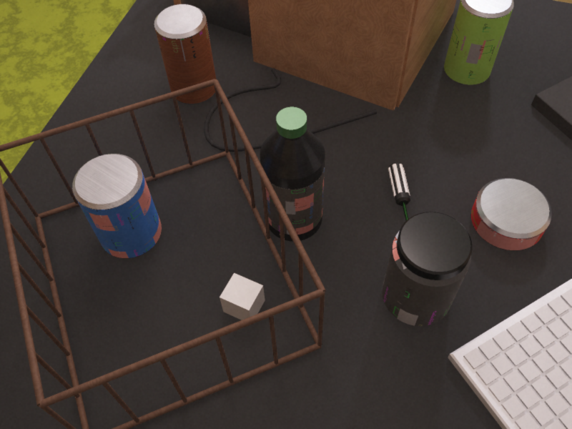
- direct distance the bottle seen at (x=294, y=174)–the can seen at (x=476, y=39): 35 centimetres
- the bottle seen at (x=294, y=174) vs the can seen at (x=476, y=39) closest: the bottle
- the spot at (x=217, y=34) distance from viewpoint: 92 centimetres
